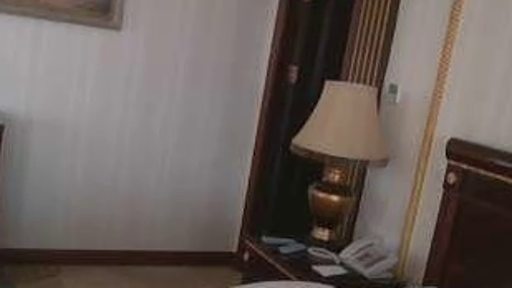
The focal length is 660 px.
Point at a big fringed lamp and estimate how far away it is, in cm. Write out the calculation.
Location: (342, 136)
Opposite edges: (310, 202), (374, 88)
Size in pixels = √((374 − 310)² + (202 − 88)²) = 131 px
Actual size ≈ 56.2 cm
Distance = focal length × actual size ÷ size in pixels = 660 × 56.2 ÷ 131 = 283.1 cm
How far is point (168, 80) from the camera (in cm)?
379.1
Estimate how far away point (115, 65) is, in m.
3.652
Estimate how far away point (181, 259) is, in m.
4.084
